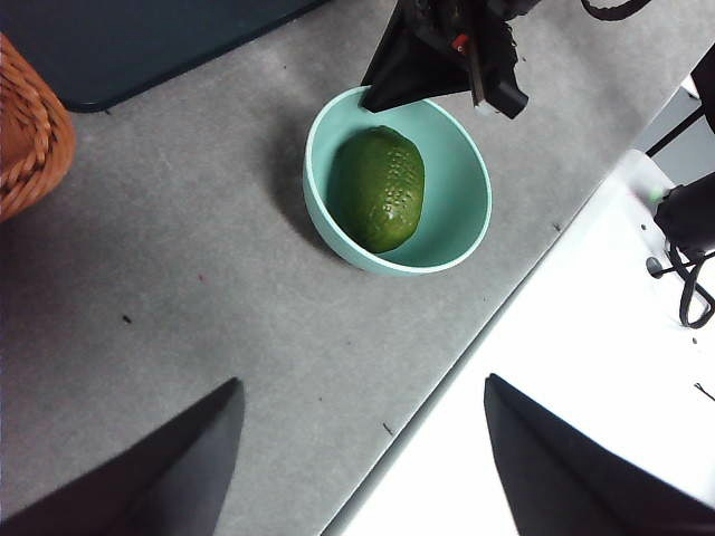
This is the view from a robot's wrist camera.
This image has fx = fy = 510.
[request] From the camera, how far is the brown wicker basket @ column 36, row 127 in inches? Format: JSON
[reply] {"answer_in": 8.5}
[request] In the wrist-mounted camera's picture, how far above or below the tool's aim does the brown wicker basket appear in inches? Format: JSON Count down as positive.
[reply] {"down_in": -2.0}
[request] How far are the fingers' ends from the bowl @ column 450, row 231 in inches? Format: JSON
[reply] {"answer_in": 8.6}
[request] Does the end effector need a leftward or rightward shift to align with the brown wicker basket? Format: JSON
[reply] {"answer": "left"}
